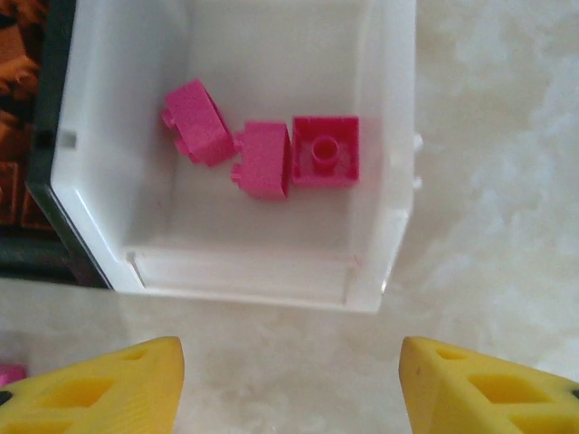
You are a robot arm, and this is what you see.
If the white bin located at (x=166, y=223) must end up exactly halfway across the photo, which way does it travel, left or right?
right
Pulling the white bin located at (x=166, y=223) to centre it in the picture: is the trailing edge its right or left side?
left
